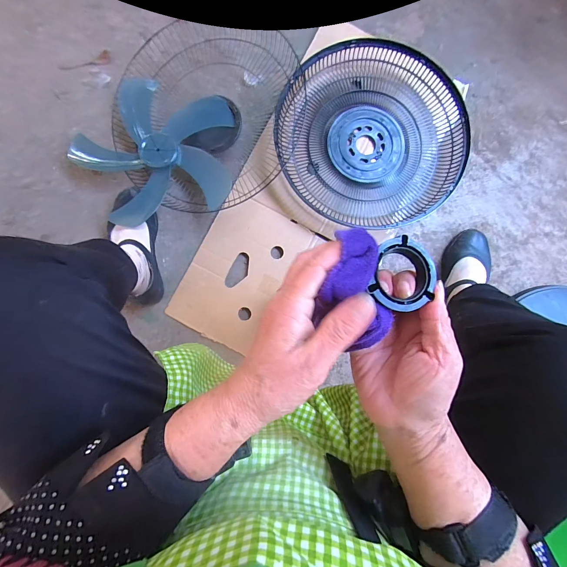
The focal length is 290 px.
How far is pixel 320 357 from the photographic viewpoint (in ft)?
0.62

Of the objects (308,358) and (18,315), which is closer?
(308,358)

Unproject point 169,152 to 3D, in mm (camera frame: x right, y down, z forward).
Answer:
(-235, -270, 609)

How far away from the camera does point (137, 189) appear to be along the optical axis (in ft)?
1.99

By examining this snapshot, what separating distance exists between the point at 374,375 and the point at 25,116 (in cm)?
86.0

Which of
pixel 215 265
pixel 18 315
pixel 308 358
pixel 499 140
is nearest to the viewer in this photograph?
pixel 308 358

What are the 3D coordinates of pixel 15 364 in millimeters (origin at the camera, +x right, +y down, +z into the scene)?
(-189, 57, 208)

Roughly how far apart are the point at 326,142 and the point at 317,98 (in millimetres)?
102

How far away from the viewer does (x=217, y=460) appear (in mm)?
203

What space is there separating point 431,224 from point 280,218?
34.7 cm

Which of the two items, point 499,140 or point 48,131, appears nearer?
point 48,131

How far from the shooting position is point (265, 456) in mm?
310

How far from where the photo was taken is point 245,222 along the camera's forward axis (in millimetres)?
645

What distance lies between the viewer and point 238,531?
182 mm

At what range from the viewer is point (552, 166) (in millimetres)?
692

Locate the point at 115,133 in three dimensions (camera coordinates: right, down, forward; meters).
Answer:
(-0.357, -0.319, 0.629)

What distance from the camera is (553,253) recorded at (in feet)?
2.24

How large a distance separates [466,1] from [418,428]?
3.188ft

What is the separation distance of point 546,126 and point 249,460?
94.9 cm

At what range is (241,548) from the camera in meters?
0.17

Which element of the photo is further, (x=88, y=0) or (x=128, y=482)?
(x=88, y=0)

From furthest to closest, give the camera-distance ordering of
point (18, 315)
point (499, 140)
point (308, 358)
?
point (499, 140) → point (18, 315) → point (308, 358)

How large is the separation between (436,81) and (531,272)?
480 millimetres
